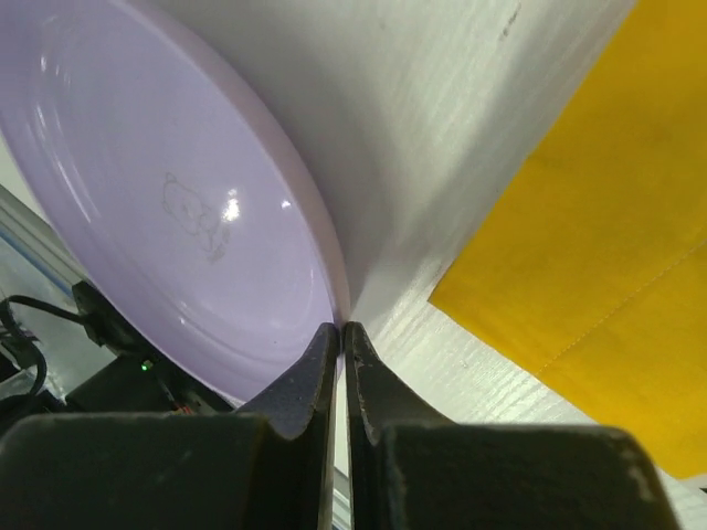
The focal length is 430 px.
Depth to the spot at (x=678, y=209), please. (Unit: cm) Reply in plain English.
I'd say 9.4 centimetres.

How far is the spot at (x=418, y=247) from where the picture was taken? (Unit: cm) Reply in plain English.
About 14.2 centimetres from the camera.

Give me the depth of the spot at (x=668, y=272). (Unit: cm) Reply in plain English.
The spot at (x=668, y=272) sits about 10.2 centimetres away.

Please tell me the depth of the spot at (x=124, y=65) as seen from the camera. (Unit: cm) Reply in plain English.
The depth is 15.8 centimetres.

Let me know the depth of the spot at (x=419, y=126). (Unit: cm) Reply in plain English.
Approximately 11.8 centimetres.

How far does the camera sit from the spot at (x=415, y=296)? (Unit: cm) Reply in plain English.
The spot at (x=415, y=296) sits about 15.6 centimetres away.

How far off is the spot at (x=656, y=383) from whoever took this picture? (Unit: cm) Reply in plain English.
I'd estimate 12.1 centimetres.

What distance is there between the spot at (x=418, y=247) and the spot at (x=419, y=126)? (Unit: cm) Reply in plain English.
The distance is about 4.0 centimetres.

